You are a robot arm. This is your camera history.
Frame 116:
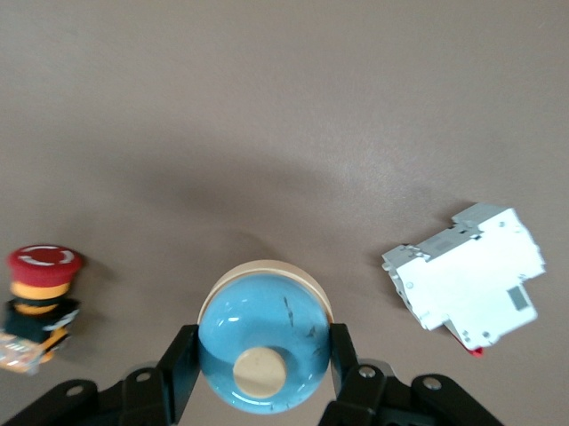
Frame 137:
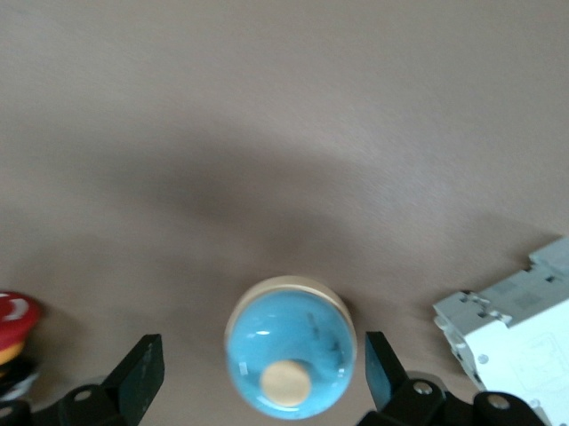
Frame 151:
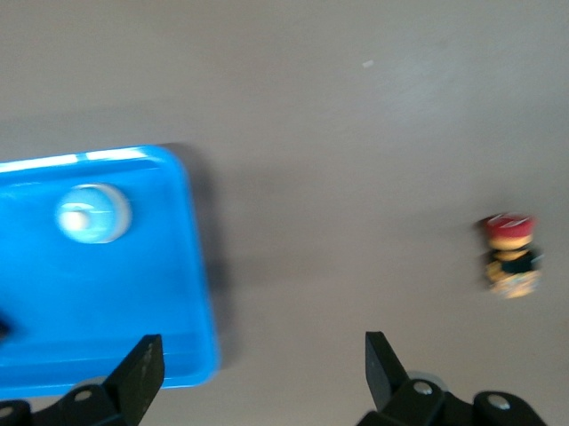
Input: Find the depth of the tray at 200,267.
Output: I'd estimate 34.5 cm.
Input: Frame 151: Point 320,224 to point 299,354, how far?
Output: It's about 15.7 cm.
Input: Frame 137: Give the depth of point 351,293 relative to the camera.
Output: It's 17.3 cm away.
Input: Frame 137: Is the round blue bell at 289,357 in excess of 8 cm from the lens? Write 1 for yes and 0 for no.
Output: 1
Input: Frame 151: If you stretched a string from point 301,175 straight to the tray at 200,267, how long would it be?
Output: Around 13.8 cm.
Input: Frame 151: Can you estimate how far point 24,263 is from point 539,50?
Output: Estimated: 57.2 cm.
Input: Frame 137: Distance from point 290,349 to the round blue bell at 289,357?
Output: Best guess: 0.4 cm.
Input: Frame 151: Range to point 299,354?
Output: Its depth is about 39.4 cm.
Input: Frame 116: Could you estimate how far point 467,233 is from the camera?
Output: Roughly 20.3 cm.
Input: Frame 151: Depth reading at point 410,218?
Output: 35.3 cm or so.
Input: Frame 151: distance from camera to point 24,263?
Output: It's 38.5 cm away.
